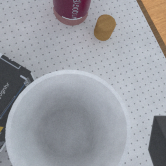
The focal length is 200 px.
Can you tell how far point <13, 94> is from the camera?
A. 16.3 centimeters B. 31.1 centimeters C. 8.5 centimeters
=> A
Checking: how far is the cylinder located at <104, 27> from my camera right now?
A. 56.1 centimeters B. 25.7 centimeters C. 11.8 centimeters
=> B
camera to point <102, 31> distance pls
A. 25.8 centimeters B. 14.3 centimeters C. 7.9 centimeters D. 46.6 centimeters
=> A
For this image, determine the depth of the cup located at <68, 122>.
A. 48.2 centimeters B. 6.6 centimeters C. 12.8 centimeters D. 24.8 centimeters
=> D
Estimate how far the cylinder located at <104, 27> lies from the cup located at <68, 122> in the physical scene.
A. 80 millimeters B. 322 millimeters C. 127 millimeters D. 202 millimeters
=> C
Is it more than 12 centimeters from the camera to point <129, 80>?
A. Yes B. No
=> A
